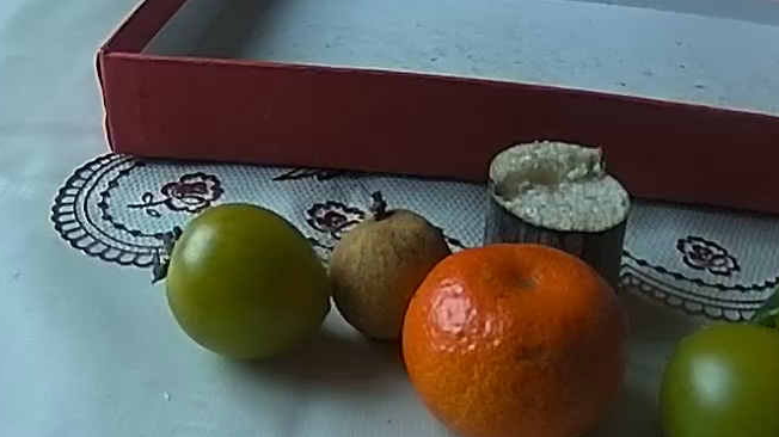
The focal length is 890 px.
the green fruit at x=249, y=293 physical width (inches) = 1.4
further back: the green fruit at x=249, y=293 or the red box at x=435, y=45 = red box
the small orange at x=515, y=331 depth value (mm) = 161
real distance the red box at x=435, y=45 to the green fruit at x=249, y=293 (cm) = 19.6
